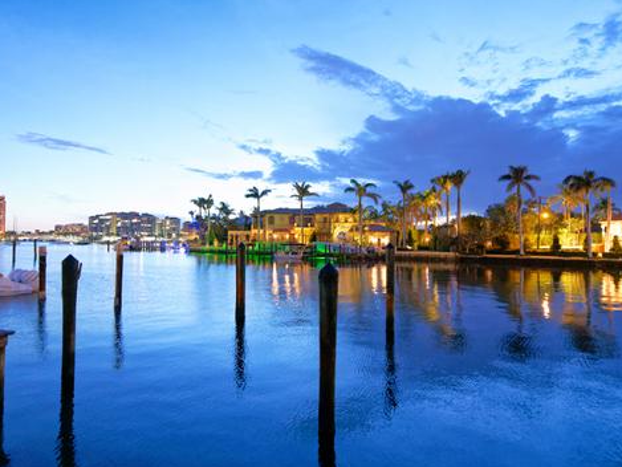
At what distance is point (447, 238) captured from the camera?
78283 millimetres

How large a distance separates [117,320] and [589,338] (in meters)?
19.9

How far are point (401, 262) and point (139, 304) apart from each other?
49.7 m

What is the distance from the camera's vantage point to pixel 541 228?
77.6 meters

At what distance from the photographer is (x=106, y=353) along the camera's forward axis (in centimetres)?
1549

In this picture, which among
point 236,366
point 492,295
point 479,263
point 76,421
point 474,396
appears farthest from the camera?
point 479,263

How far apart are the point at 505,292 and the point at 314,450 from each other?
2857 centimetres

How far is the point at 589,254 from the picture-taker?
5674cm

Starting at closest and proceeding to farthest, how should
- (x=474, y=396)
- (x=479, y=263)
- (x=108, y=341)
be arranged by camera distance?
(x=474, y=396)
(x=108, y=341)
(x=479, y=263)

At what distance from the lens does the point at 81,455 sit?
8.19 meters

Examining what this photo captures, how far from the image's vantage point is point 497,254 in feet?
230

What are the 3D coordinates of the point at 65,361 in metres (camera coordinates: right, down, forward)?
(-5.84, 3.05, 11.02)

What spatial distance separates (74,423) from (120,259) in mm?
16584

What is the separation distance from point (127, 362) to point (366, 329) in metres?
9.92

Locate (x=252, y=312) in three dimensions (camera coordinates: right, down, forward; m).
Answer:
(-3.09, 4.16, 24.86)

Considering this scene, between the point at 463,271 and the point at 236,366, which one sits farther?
the point at 463,271

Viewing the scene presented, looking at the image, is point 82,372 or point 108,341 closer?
point 82,372

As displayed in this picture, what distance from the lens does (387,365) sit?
14488 mm

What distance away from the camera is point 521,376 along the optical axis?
1338 centimetres

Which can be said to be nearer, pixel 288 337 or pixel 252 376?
pixel 252 376

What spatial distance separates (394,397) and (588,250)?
56.3m

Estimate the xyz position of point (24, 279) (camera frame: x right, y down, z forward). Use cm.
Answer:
(-1891, 303, 3043)

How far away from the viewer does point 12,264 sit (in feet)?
225
